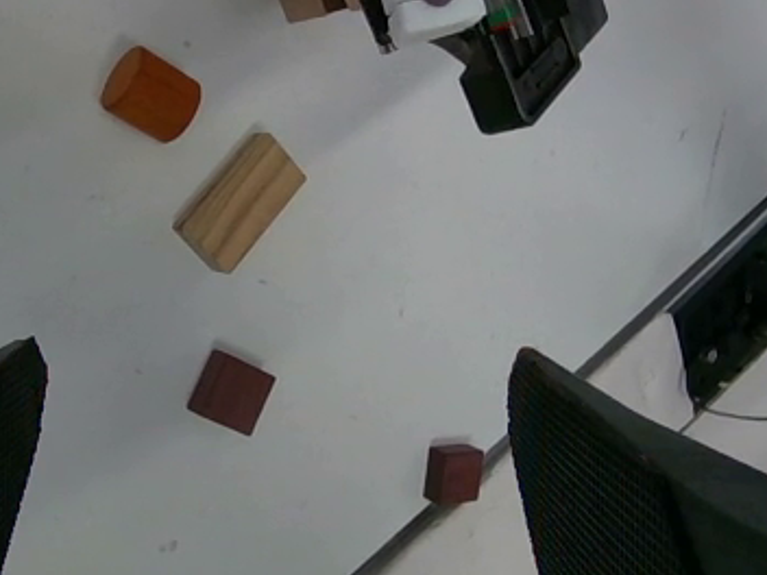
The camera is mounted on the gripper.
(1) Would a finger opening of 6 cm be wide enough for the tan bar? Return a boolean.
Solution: True
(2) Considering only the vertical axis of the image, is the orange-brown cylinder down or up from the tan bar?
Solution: Up.
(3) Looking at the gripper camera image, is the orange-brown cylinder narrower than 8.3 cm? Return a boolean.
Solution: True
